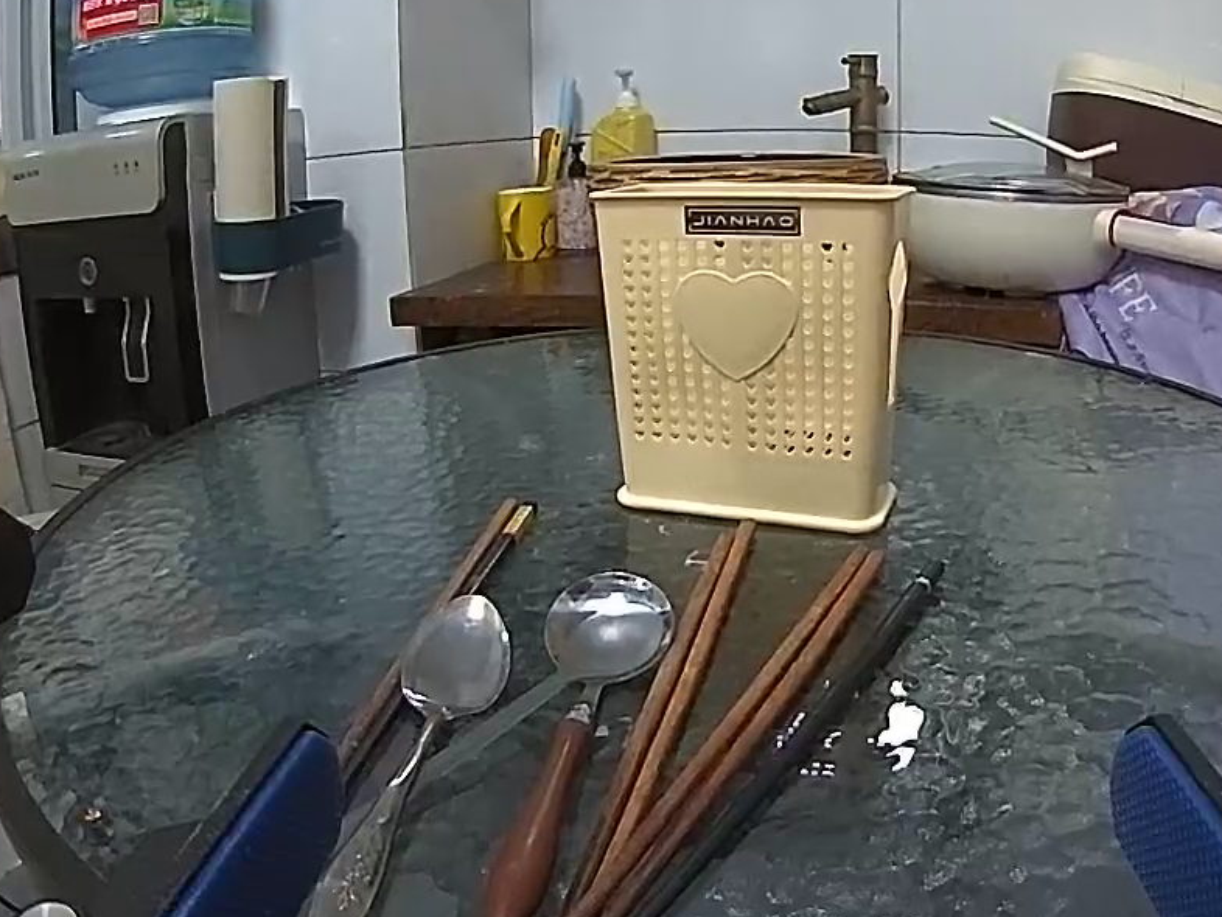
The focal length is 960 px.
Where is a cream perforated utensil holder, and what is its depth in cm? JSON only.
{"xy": [756, 375], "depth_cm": 43.6}
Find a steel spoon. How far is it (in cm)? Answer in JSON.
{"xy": [456, 656], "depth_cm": 31.8}
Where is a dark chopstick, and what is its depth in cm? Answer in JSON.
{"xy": [801, 732], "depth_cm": 29.6}
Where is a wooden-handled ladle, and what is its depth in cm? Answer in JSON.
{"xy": [608, 620], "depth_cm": 33.3}
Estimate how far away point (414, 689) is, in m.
0.310
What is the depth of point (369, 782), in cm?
27.5
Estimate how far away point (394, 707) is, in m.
0.308
